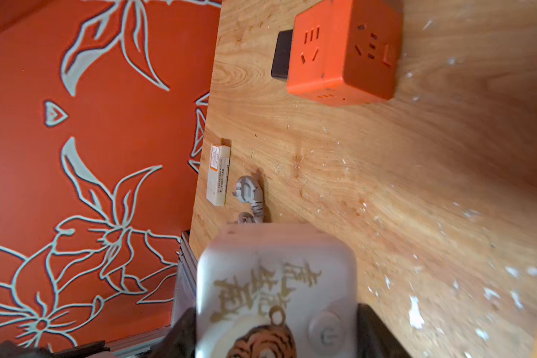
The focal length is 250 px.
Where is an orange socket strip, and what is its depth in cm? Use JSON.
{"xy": [346, 45], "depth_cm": 15.8}
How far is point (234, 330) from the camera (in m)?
0.08
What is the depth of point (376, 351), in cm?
7.5
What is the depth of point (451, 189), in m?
0.16
